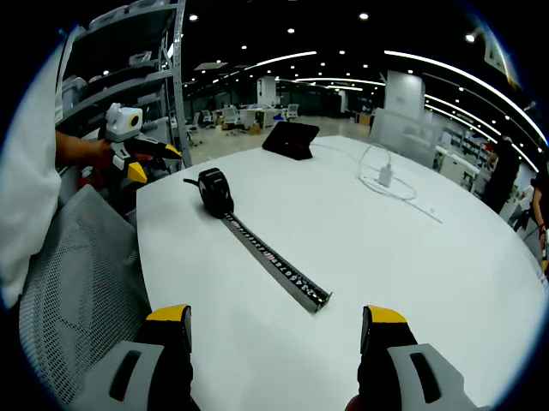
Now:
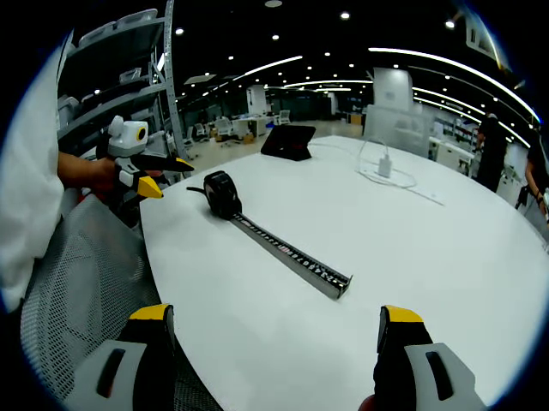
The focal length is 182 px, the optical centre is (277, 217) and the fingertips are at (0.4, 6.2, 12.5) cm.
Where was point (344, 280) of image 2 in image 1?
[324, 295]
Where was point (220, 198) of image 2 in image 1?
[212, 197]
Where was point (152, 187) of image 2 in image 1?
[139, 173]
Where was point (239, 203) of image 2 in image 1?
[231, 202]
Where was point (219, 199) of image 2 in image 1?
[211, 197]
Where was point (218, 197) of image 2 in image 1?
[210, 195]
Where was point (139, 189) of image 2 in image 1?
[128, 174]
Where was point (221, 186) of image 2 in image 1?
[214, 185]
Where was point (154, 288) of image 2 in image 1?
[143, 280]
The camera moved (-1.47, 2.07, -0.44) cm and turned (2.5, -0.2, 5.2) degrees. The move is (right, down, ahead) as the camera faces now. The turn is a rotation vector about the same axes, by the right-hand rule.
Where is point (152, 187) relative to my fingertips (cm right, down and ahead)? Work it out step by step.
Match in image 1: (139, 173)
Lens distortion: too large to triangulate
Estimated depth ≈ 21.0 cm
Right of the camera ≈ -17.7 cm
Down from the camera ≈ -4.3 cm
From the fingertips = (right, down, depth) − fingertips = (-17.7, -4.3, 21.0) − (0.4, 6.2, 12.5) = (-18.1, -10.5, 8.5) cm
Between the fingers? no
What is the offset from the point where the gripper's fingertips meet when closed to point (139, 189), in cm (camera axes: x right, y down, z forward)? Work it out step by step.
Match in image 1: (128, 174)
Lens distortion: too large to triangulate
Estimated depth ≈ 20.6 cm
Right of the camera ≈ -20.1 cm
Down from the camera ≈ -4.0 cm
From the fingertips = (right, down, depth) − fingertips = (-20.1, -4.0, 20.6) − (0.4, 6.2, 12.5) = (-20.5, -10.2, 8.1) cm
Between the fingers? no
